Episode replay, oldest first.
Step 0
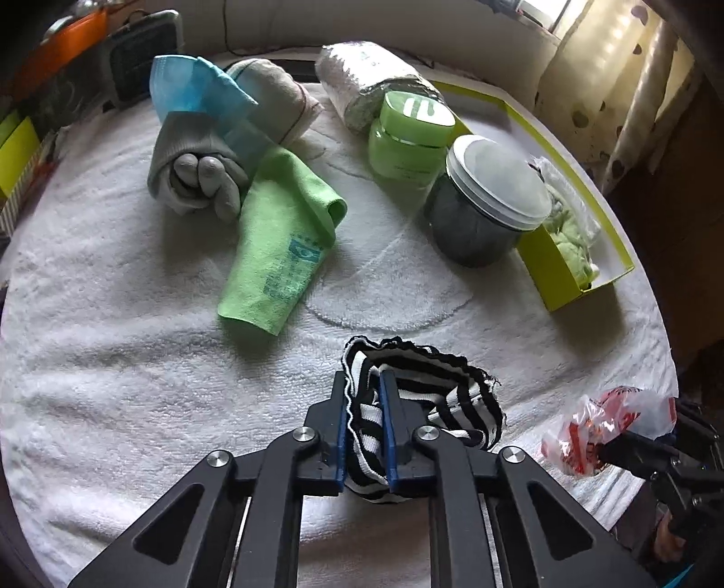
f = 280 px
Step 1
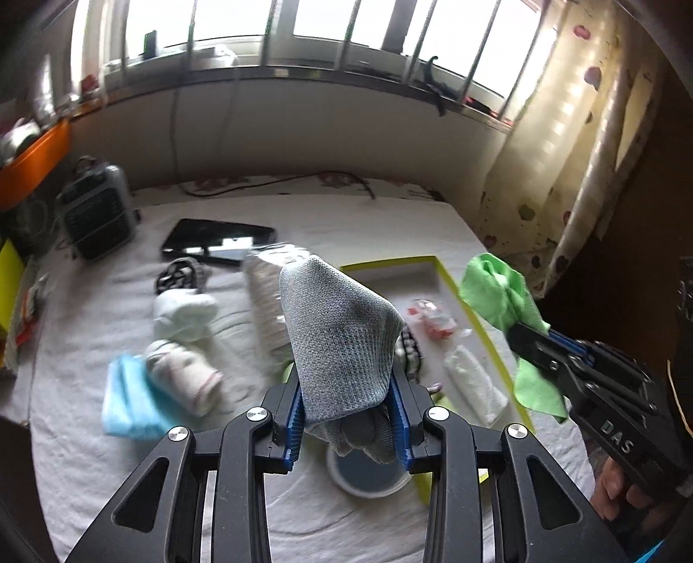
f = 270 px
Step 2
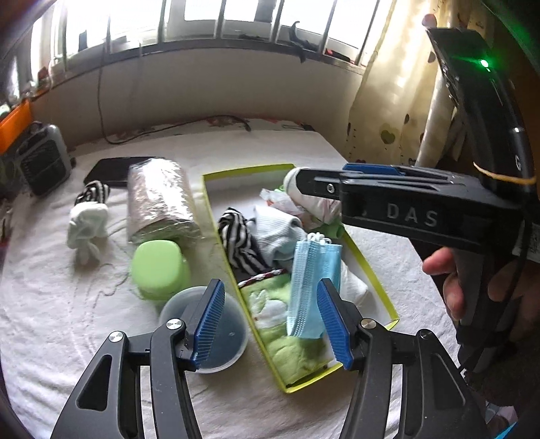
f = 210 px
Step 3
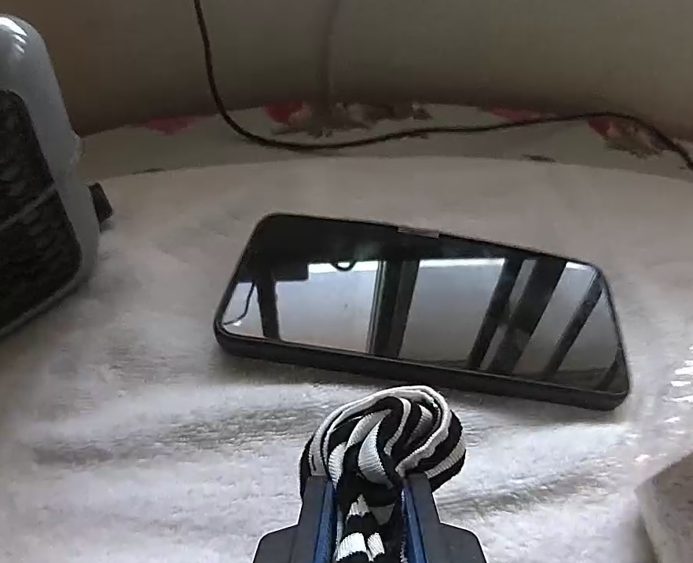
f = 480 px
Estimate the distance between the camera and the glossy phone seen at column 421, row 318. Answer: Close to 7.1 inches.
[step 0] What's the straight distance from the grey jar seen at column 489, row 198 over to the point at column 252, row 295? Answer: It's about 4.8 inches.
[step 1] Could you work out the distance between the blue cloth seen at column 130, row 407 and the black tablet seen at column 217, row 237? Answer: About 9.8 inches.
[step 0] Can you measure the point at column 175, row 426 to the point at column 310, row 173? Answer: roughly 6.1 inches
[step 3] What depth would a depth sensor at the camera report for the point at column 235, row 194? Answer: It's 9.7 inches away.
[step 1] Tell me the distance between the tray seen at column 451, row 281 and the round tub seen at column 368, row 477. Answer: My estimate is 10.4 inches.
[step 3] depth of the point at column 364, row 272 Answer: 7.7 inches from the camera.
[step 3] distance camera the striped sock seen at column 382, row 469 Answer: Roughly 4.1 inches.
